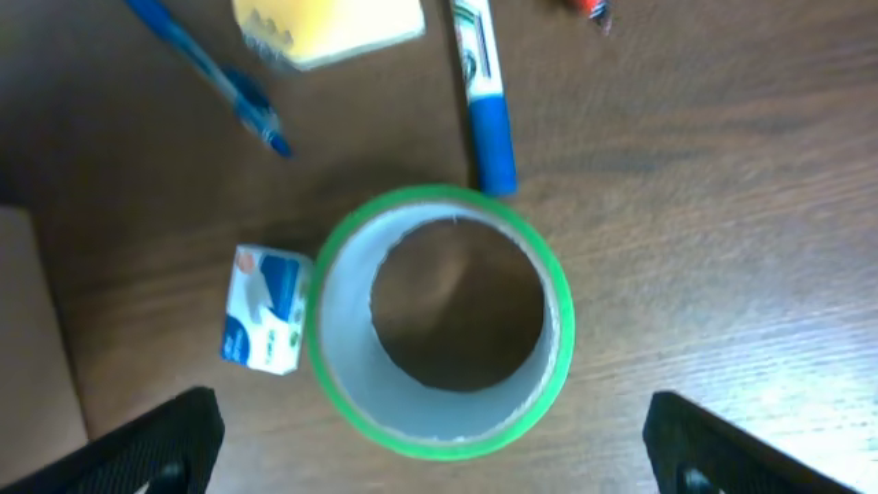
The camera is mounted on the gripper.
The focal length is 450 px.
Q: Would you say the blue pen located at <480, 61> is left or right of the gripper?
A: right
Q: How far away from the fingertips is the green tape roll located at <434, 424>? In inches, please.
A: 2.7
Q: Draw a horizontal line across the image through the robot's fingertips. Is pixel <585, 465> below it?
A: yes
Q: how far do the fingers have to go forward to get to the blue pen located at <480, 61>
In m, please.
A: 0.120
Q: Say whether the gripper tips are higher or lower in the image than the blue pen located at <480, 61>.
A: lower
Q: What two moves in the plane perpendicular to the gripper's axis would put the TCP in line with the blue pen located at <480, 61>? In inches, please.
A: 0.7 to the right; 2.5 up
